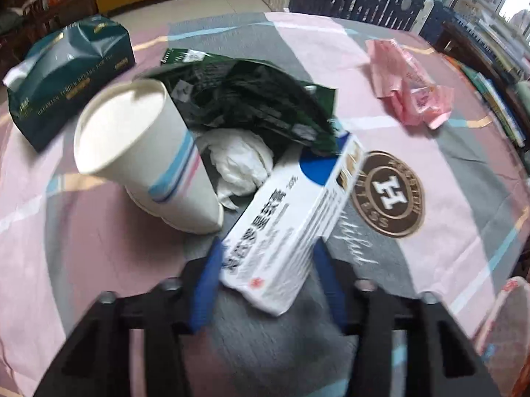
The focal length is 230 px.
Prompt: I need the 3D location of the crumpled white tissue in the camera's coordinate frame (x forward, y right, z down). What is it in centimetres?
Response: [13.4, -1.6, -1.4]

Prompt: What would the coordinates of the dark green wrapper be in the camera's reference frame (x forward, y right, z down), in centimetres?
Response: [11.7, -1.1, -4.7]

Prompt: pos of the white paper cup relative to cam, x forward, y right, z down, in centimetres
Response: [7.6, -4.6, -1.1]

